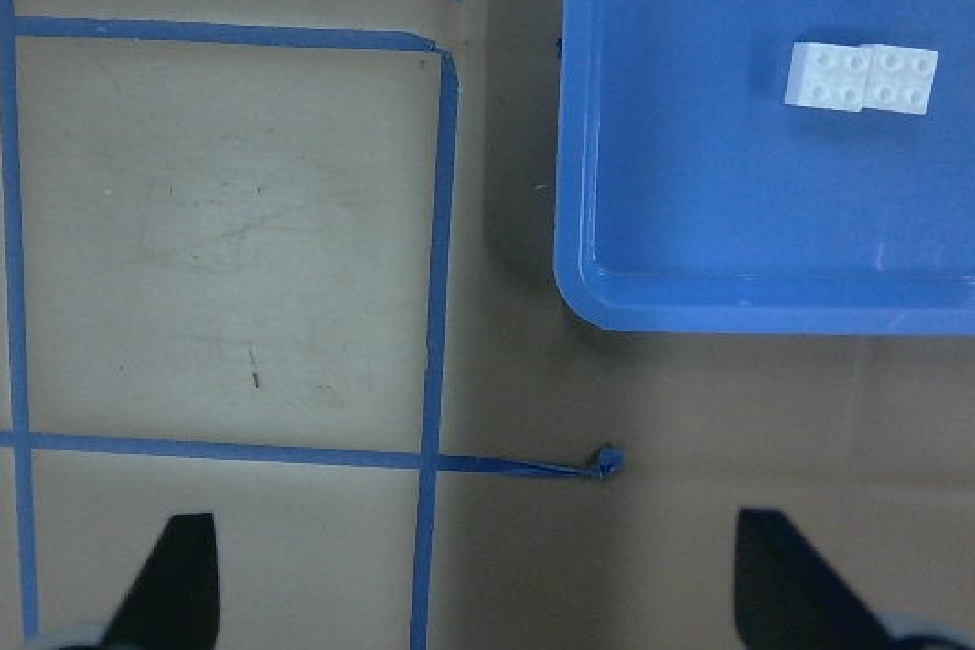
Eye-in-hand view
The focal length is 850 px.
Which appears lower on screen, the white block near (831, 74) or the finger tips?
the finger tips
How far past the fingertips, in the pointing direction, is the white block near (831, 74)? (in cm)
28.1
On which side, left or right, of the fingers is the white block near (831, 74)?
right
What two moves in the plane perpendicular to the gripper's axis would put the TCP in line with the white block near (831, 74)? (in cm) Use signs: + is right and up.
19.5, 9.8
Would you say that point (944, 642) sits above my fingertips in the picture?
no
